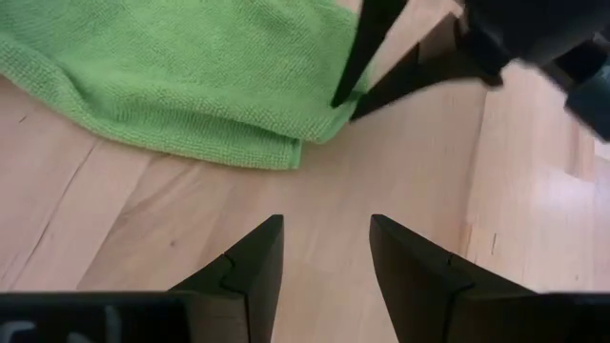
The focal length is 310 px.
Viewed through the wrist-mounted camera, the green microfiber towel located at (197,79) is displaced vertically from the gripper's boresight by 4.4 centimeters up.
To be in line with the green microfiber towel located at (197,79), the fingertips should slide 7.1 centimeters to the left.
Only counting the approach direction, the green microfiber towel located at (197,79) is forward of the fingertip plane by 8.8 centimeters.
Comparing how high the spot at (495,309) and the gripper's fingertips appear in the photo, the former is lower.
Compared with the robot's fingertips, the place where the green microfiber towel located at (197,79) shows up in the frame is higher.
